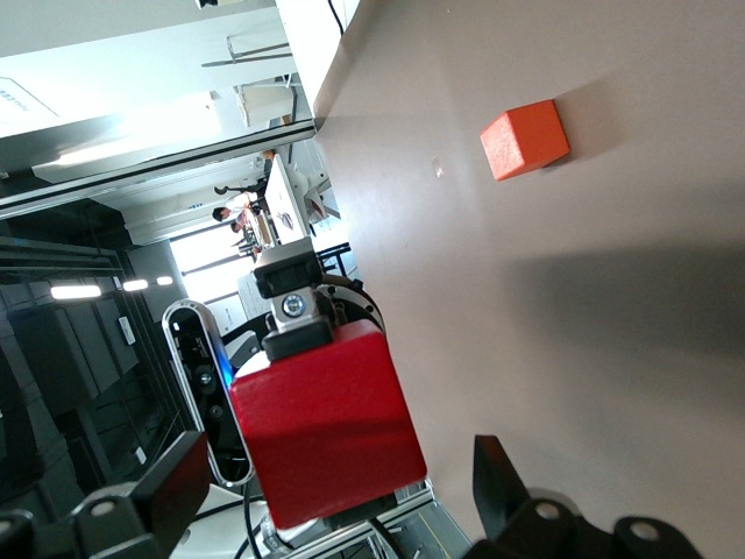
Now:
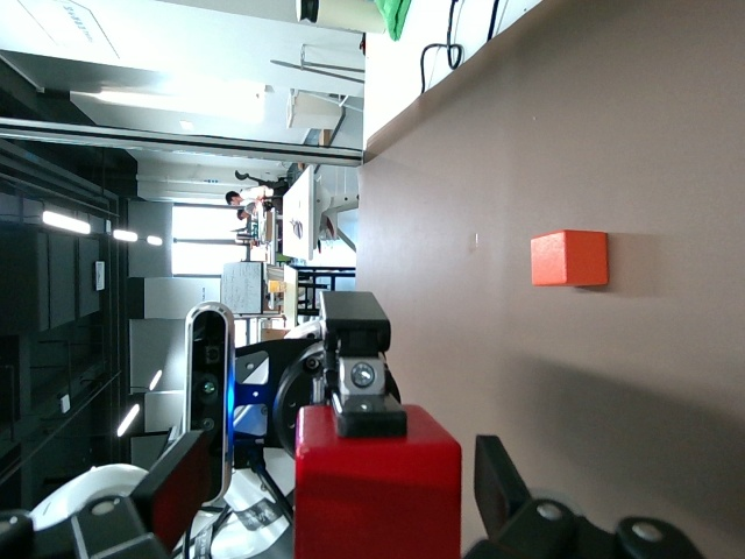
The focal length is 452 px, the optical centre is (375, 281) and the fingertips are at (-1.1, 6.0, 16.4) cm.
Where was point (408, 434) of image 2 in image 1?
[334, 341]
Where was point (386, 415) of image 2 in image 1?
[307, 328]
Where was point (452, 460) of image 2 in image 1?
[377, 349]
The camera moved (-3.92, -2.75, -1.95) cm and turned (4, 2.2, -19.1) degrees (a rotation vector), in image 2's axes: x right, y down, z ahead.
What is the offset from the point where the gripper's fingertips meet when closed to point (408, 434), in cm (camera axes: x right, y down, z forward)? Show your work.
Same point in image 1: (334, 341)
Lens distortion: small
Without the rotation = (334, 341) rotated by (-4, -2.2, 19.1) degrees = (293, 353)
Shift in x = 293 - 408 = -115 px
Pixels from centre = 293 - 375 = -82 px
Depth = (focal length * move right - pixels from centre * move ahead) / shift = (452 * (-3.92) - (-82) * (-1.95)) / (-115) = (-1771.84 - 159.9) / (-115) = -1931.74 / (-115) = 16.8 cm
Right of the camera = (x - centre x) * depth / focal length = (408 - 375) * 16.8 / 452 = 1.2 cm
Down from the camera = (y - centre y) * depth / focal length = (434 - 281) * 16.8 / 452 = 5.7 cm
From the fingertips = (right, down, depth) - fingertips = (1.2, 5.7, 16.8) - (-1.1, 6.0, 16.4) = (2.3, -0.3, 0.4) cm
Between the fingers? maybe
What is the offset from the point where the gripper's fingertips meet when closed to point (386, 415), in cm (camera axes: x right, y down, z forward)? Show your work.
Same point in image 1: (307, 328)
Lens distortion: small
Without the rotation = (307, 328) rotated by (-4, -2.2, 19.1) degrees = (272, 332)
Shift in x = 272 - 386 = -114 px
Pixels from centre = 272 - 375 = -103 px
Depth = (focal length * move right - pixels from centre * move ahead) / shift = (452 * (-3.92) - (-103) * (-1.95)) / (-114) = (-1771.84 - 200.85) / (-114) = -1972.69 / (-114) = 17.3 cm
Right of the camera = (x - centre x) * depth / focal length = (386 - 375) * 17.3 / 452 = 0.4 cm
Down from the camera = (y - centre y) * depth / focal length = (415 - 281) * 17.3 / 452 = 5.1 cm
From the fingertips = (right, down, depth) - fingertips = (0.4, 5.1, 17.3) - (-1.1, 6.0, 16.4) = (1.5, -0.9, 0.9) cm
Between the fingers? maybe
